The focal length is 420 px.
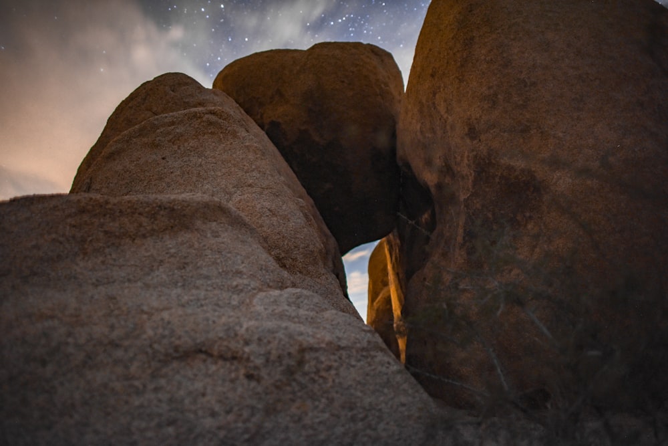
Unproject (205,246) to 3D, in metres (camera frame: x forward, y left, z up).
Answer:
(1.89, 0.58, -0.11)

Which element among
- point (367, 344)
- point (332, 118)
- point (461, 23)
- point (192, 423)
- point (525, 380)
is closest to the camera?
point (192, 423)

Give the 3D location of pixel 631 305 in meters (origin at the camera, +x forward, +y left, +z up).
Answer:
(2.24, -1.58, -0.44)

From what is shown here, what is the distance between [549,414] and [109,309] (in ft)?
4.91

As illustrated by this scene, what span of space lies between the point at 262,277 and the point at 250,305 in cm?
28

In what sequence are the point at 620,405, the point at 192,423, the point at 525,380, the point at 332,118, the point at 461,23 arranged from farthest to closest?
the point at 332,118
the point at 461,23
the point at 525,380
the point at 620,405
the point at 192,423

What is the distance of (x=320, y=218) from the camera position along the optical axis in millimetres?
4379

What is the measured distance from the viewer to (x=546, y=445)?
1363 millimetres

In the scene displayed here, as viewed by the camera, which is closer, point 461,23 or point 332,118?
point 461,23

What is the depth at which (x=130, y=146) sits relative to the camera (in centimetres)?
316

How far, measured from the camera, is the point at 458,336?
2904mm

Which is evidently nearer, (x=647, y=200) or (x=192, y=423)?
(x=192, y=423)

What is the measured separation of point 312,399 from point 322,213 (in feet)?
14.6

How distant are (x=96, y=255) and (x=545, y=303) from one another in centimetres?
228

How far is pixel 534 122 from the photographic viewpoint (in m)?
2.78

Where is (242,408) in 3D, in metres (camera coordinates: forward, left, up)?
(1.21, 0.27, -0.54)

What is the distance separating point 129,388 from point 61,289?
0.56 meters

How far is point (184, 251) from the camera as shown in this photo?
1.83 metres

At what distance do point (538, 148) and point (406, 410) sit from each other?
2.06 metres

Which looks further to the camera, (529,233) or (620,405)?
(529,233)

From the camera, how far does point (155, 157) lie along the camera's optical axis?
3.04 metres

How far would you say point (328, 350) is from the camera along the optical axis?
1448mm

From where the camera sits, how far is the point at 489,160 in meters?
3.00
